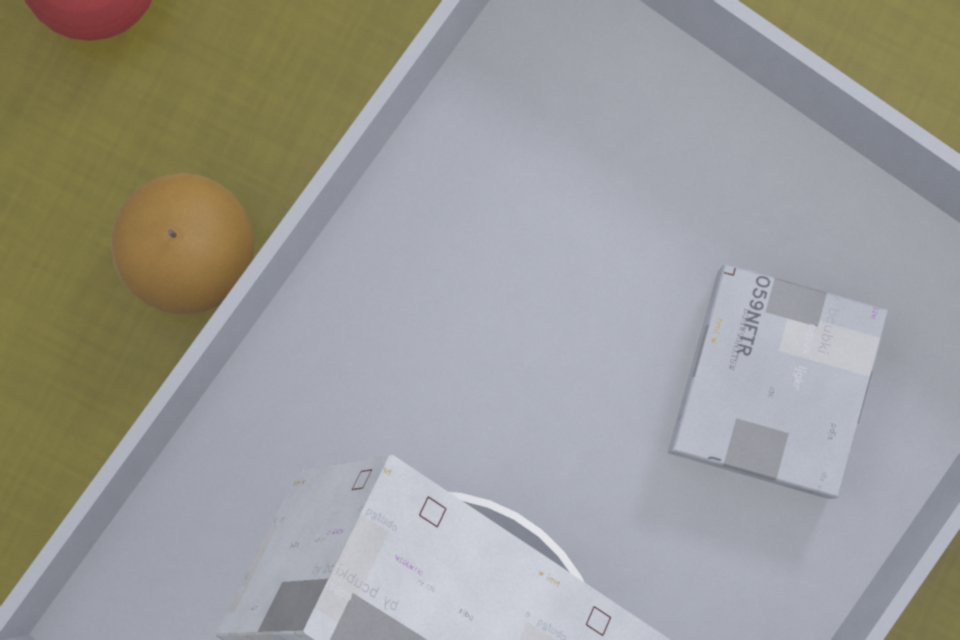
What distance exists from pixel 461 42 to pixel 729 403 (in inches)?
8.02

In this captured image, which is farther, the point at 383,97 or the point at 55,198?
the point at 55,198

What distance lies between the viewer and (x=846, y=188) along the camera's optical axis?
0.969 metres

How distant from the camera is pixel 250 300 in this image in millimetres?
912

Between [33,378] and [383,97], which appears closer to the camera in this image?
[383,97]

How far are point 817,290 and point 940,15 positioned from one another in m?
0.147

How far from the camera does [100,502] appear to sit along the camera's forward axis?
35.31 inches

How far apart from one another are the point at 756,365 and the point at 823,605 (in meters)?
0.112

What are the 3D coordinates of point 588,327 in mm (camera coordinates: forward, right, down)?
(963, 48, 3)

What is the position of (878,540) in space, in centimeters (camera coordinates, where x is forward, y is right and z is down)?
(95.4, 17.6, 9.7)

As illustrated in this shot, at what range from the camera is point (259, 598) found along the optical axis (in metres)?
0.809

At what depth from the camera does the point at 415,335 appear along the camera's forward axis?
3.158 ft

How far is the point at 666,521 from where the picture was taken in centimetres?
95.4

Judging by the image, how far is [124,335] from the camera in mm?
965

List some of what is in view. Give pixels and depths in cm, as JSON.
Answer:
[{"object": "box", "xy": [778, 381], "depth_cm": 93.2}]

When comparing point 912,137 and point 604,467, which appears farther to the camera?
point 604,467

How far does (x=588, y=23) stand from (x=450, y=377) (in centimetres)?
17.2

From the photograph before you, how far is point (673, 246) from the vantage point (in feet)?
3.172
